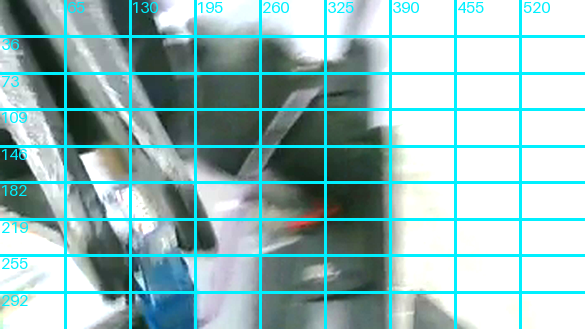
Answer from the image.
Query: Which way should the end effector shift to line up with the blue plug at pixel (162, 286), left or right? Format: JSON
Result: {"result": "left"}
